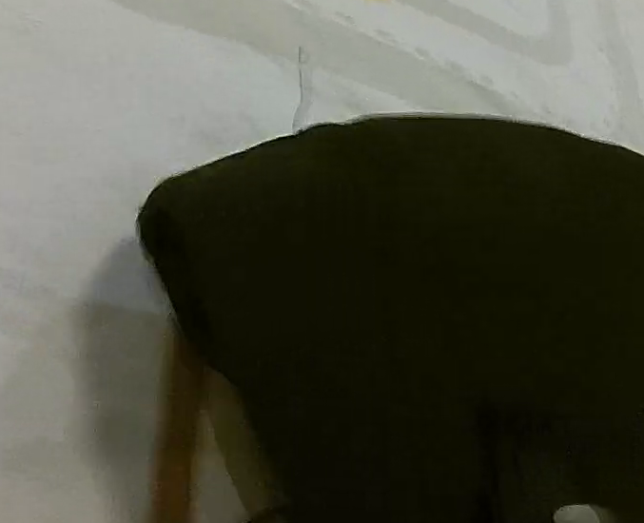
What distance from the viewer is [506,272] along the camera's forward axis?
0.127m

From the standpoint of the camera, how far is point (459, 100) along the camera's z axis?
0.575ft

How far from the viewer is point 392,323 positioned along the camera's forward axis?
11.0 centimetres

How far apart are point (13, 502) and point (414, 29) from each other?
172 millimetres

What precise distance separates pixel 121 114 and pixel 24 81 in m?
0.025

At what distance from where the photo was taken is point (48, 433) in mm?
95

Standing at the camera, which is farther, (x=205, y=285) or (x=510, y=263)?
(x=510, y=263)

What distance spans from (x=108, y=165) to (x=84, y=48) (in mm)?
32

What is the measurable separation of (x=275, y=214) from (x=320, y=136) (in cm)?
2.3

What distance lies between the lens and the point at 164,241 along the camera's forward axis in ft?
0.341

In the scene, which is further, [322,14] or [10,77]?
[322,14]

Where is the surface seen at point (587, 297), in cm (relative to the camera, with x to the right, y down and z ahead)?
(6.7, 0.9, 13.8)

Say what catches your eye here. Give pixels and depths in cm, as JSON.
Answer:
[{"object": "black pants", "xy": [524, 312], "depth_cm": 12.7}]

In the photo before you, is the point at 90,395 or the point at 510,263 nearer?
the point at 90,395

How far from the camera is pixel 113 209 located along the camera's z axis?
11.6 centimetres

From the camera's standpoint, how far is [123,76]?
127 mm

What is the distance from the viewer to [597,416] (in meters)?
0.128

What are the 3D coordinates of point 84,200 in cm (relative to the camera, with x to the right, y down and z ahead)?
(-5.0, -1.2, 11.4)
